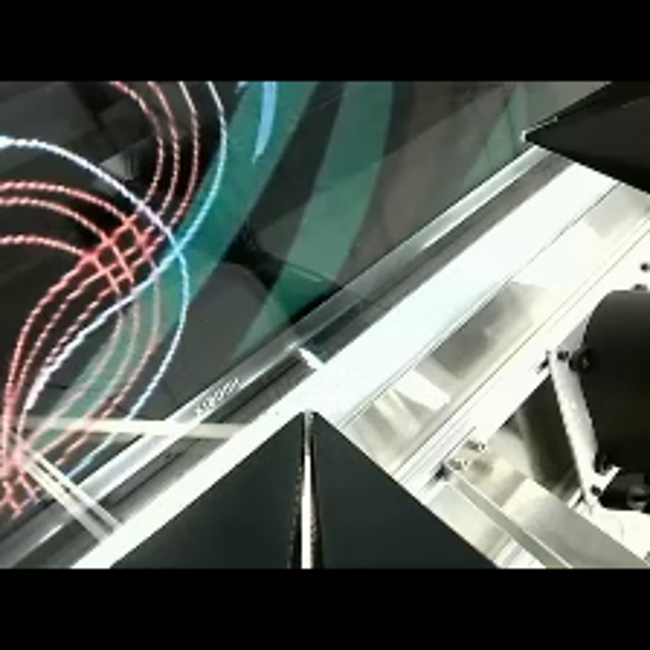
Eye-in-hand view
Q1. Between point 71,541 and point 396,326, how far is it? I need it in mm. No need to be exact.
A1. 213

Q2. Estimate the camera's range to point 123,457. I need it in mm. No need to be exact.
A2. 327

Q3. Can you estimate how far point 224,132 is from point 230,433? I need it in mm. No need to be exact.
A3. 151

